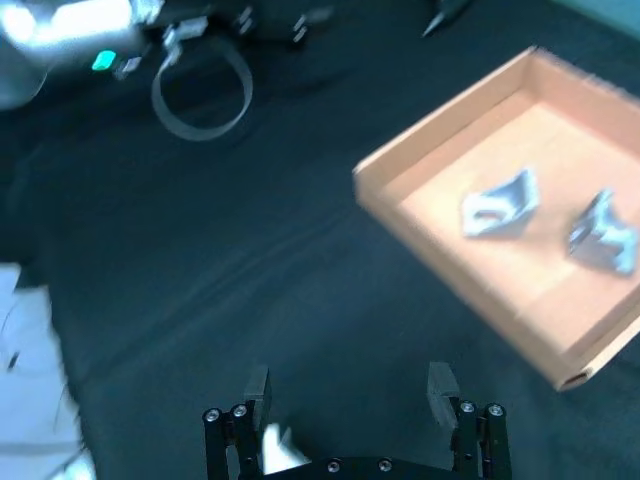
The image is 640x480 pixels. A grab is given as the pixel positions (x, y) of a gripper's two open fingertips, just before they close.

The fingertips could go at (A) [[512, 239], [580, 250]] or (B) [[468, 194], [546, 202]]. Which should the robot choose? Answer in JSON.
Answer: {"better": "B", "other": "blocked"}

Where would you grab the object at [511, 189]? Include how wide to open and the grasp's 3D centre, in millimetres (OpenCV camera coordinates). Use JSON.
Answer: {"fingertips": [[480, 204], [547, 217]], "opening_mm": 48, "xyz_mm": [147, -23, 297]}

